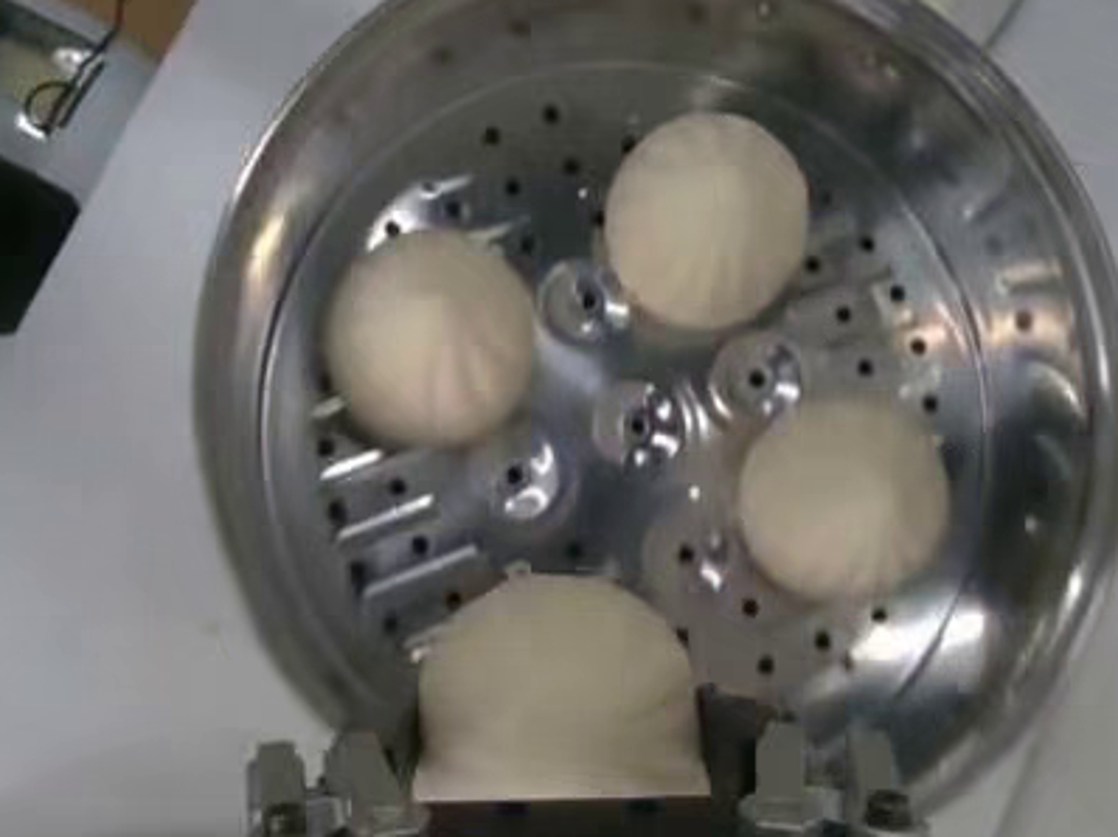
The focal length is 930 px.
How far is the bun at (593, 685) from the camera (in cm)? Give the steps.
Real span ≈ 6.9 cm
Edges: (420, 689), (693, 683)
Apparent span = √((693 − 420)² + (689 − 683)²) = 273 px
Depth = focal length × real span ÷ apparent span = 930 × 6.9 ÷ 273 = 23.5 cm
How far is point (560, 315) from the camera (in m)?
0.358
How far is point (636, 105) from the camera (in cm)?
37.0
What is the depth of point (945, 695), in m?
0.322
